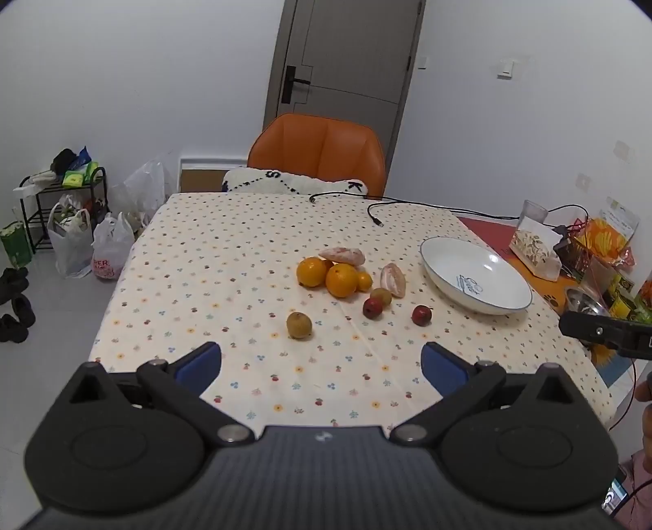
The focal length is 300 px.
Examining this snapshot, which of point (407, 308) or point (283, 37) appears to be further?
point (283, 37)

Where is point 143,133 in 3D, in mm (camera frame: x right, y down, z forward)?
(-1064, -824, 1425)

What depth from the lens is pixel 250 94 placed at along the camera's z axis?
150.2cm

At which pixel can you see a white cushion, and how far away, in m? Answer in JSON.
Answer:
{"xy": [294, 184], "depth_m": 0.949}

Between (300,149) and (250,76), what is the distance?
0.874 metres

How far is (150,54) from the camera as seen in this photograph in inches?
46.01

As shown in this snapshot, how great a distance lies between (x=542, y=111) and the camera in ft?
2.686

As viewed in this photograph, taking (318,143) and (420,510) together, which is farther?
(318,143)

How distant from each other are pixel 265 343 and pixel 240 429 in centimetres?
24.3

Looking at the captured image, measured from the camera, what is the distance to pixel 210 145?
5.268ft

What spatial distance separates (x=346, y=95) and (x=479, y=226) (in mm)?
1328

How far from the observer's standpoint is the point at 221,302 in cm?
33.5

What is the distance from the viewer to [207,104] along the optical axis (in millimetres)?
1460

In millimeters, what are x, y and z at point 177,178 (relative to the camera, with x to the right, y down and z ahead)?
(-854, -553, 1578)

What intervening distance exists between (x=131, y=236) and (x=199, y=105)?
837 mm

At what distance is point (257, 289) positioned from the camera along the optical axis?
369mm

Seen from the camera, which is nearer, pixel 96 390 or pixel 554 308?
pixel 96 390

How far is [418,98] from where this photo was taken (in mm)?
1586
